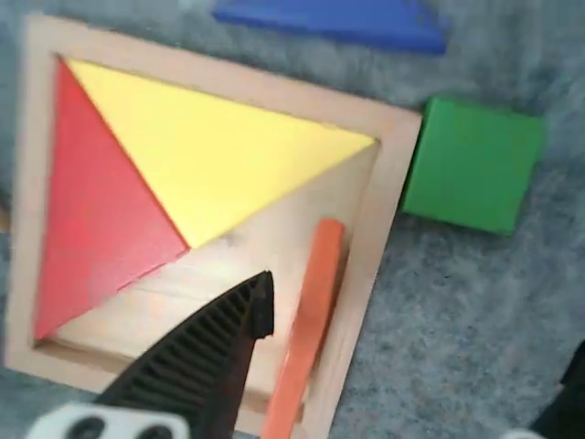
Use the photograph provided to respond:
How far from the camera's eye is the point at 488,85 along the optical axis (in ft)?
0.441

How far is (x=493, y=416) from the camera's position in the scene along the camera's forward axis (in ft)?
0.505

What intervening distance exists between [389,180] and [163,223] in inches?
3.07

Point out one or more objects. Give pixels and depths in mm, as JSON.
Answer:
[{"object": "tray", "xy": [388, 196], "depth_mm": 137}]

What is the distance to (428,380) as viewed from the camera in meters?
0.154

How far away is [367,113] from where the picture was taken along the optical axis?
13.2cm

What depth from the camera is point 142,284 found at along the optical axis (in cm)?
15.5

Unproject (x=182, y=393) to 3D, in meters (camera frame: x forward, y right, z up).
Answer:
(0.082, -0.021, -0.035)

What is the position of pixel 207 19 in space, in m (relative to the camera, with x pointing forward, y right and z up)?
(0.138, -0.027, 0.064)

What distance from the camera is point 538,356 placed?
14.8 centimetres

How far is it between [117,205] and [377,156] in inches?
3.54

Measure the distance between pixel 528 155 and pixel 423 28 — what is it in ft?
0.166

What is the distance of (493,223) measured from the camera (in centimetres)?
13.3

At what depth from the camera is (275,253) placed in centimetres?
14.8
